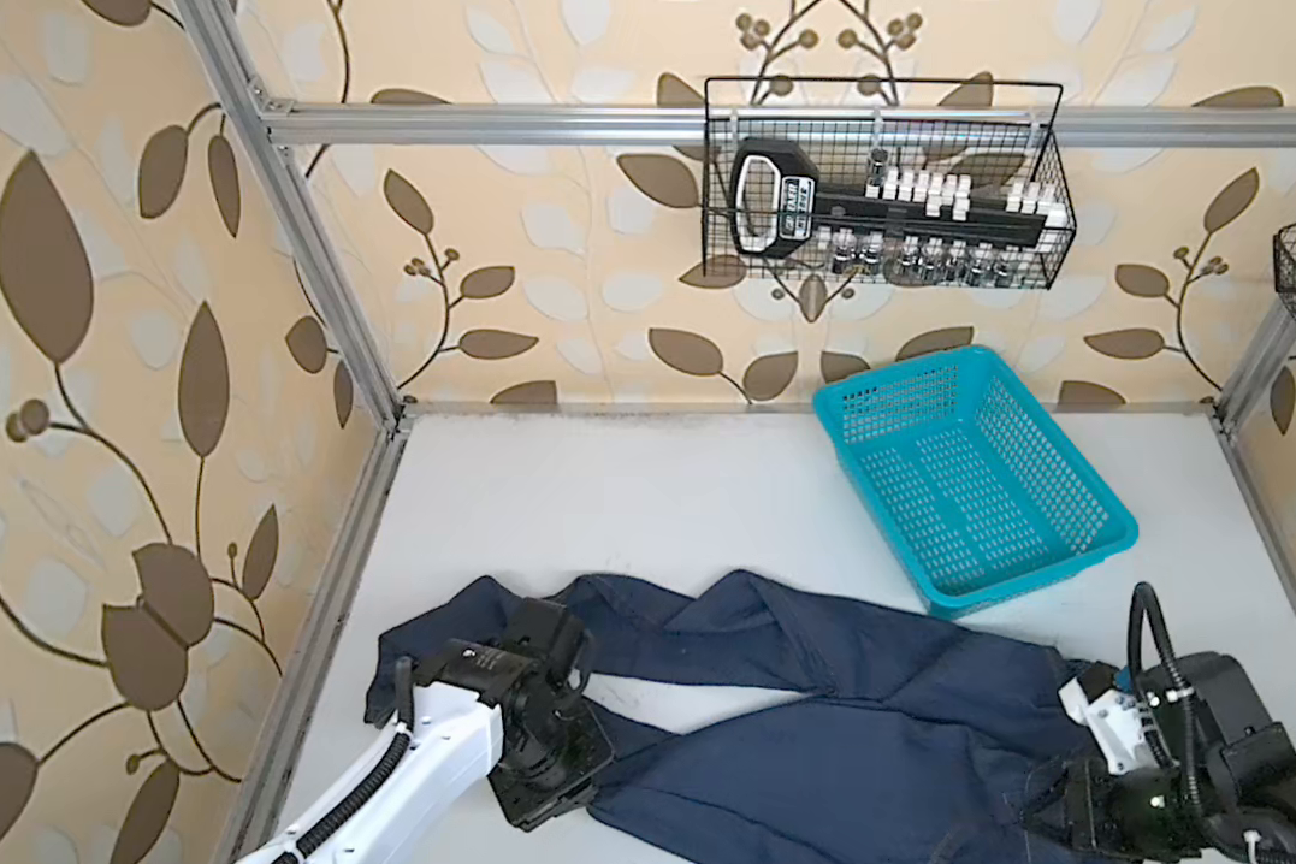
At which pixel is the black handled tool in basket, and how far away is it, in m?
(774, 185), 0.842 m
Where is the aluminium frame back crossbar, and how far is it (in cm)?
(283, 129), 93.1 cm
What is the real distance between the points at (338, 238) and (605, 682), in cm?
62.2
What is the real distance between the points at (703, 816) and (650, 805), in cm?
5.1
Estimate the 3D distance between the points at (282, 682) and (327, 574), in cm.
15.3
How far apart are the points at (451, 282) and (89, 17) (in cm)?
43.4
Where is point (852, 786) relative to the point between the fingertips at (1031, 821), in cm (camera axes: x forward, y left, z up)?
11.7, 13.7, -0.9
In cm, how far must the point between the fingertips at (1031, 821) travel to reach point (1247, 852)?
22.4
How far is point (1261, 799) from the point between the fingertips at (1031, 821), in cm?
24.3
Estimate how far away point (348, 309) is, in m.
1.125
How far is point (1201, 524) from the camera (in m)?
1.113
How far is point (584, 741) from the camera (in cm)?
76.1
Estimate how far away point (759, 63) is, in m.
0.903
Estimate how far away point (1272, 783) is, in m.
0.535
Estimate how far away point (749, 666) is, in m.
0.972
